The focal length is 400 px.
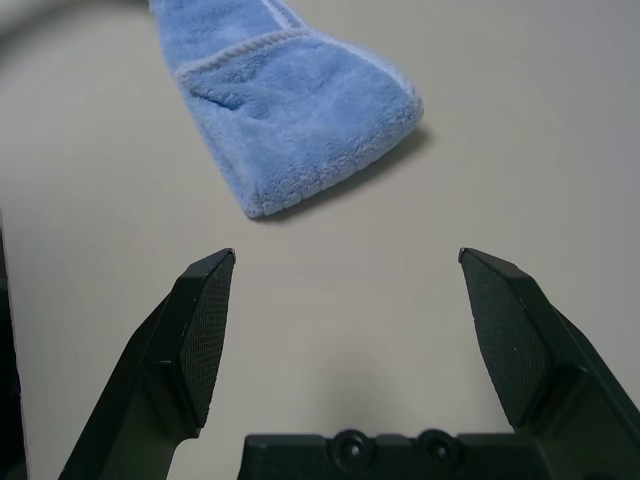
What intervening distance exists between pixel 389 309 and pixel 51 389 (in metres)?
0.178

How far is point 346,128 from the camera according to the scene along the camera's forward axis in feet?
0.757

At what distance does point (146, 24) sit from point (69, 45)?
0.068 m

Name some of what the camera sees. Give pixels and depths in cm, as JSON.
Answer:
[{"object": "towel", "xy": [291, 109], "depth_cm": 25.7}]

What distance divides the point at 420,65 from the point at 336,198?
0.140 meters

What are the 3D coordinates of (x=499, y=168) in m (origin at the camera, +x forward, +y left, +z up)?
(0.249, -0.118, 0.045)

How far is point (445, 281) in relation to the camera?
21.4cm

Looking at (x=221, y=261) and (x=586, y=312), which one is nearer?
(x=221, y=261)

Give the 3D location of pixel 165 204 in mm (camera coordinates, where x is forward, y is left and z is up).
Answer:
(250, 95, 22)

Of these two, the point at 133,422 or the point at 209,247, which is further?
the point at 209,247

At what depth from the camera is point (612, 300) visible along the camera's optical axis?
0.205 m

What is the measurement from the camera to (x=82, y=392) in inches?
7.73

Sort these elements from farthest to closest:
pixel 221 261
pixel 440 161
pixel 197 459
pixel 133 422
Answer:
pixel 440 161, pixel 197 459, pixel 221 261, pixel 133 422

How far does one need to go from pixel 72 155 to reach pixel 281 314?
0.643ft

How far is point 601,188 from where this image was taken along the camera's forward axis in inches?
9.44

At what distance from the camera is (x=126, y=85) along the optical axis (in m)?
0.311

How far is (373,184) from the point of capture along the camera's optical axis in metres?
0.247

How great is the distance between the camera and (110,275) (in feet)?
0.747
